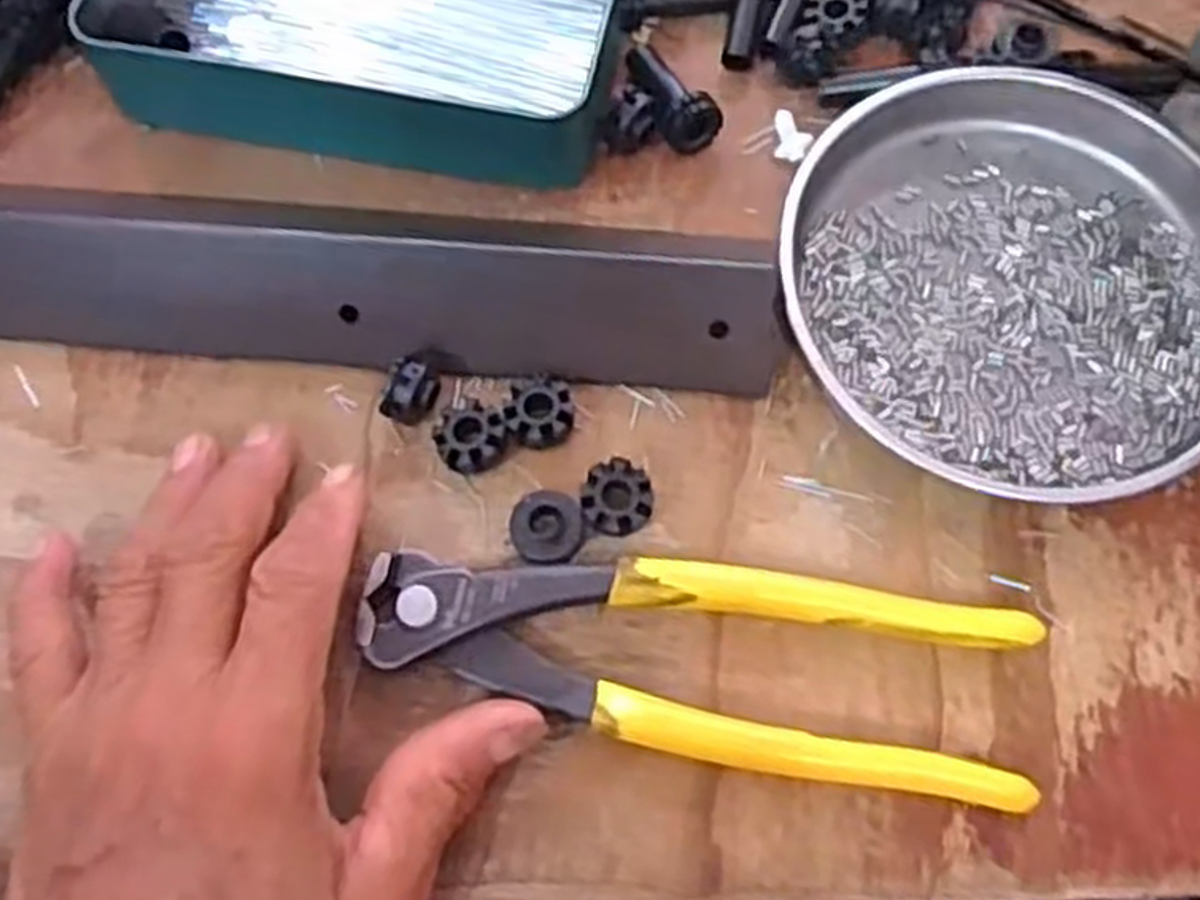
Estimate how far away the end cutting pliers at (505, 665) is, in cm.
28.6
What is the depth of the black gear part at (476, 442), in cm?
31.0
